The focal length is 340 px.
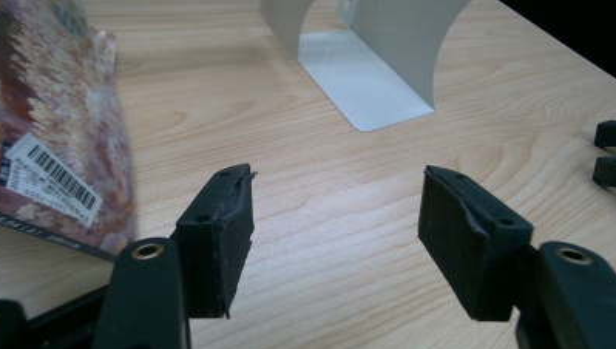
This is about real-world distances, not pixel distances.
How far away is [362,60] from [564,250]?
28.2 centimetres

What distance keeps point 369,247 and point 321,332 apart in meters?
0.056

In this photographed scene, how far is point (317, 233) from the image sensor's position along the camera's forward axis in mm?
193

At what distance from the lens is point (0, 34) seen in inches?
5.67

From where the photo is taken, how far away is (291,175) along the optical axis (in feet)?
0.709

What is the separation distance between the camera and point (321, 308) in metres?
0.167

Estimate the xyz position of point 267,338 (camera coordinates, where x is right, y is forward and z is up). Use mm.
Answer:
(-18, 154, -75)

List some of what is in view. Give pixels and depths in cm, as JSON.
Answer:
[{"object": "cover", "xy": [50, 132], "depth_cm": 14.2}]

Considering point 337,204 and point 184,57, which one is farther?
point 184,57

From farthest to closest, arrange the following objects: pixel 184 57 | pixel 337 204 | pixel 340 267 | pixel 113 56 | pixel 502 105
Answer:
pixel 502 105 → pixel 184 57 → pixel 113 56 → pixel 337 204 → pixel 340 267

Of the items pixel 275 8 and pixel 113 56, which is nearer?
pixel 113 56

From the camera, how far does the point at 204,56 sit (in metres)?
0.275

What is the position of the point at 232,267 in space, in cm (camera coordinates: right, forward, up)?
(-1.8, 8.0, -2.2)

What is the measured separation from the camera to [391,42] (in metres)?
0.310

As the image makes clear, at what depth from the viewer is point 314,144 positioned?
238 mm

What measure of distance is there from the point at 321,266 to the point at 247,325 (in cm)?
4.8

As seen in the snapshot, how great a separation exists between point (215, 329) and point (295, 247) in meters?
0.057

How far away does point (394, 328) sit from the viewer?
0.168 metres
